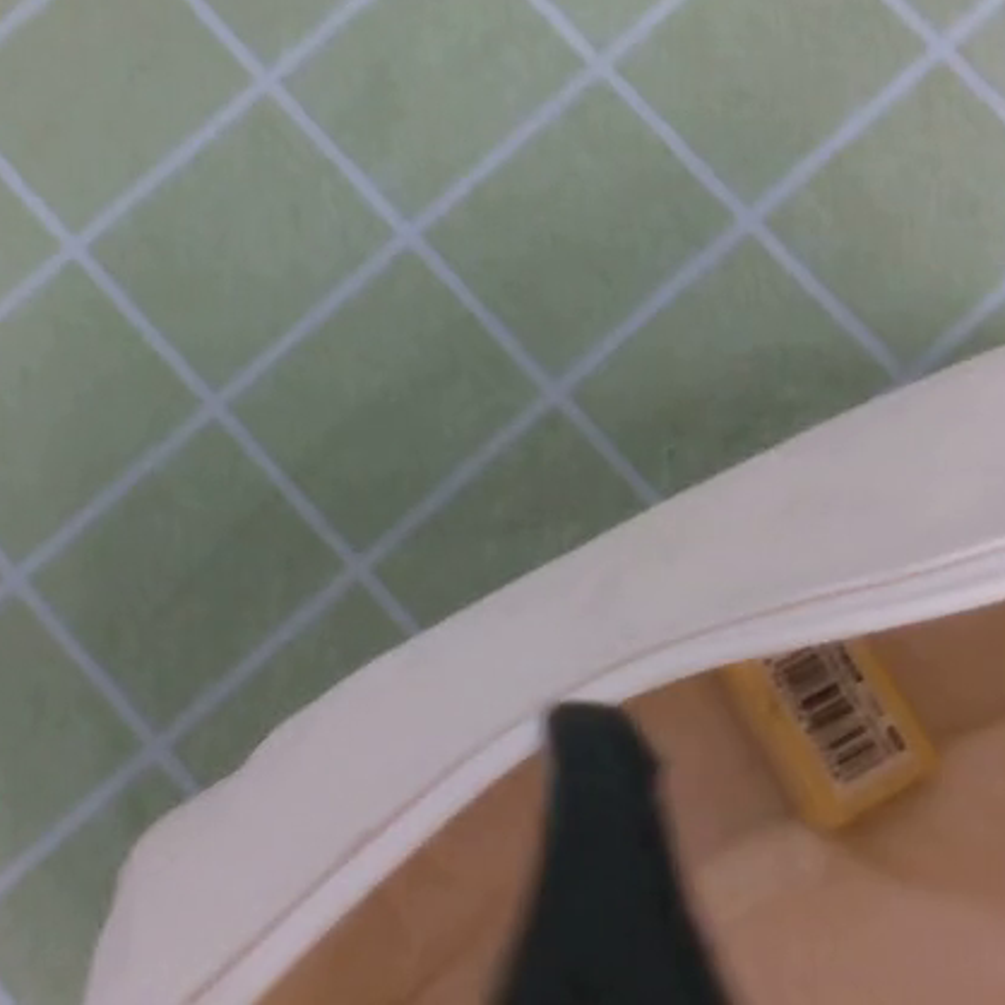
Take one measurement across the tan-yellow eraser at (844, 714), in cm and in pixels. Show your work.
Actual size ≈ 2.7 cm
Opposite edges: (770, 758), (892, 687)
Size in pixels = √((892 - 770)² + (758 - 687)²) = 141 px
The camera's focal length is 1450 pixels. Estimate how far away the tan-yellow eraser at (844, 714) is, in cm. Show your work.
Distance = focal length × actual size / size in pixels = 1450 × 2.7 / 141 = 27.8 cm
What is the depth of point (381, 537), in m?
0.289
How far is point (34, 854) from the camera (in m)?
0.284
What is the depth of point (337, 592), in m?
0.288
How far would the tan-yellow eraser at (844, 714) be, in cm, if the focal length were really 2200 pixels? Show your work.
Distance = focal length × actual size / size in pixels = 2200 × 2.7 / 141 = 42.1 cm
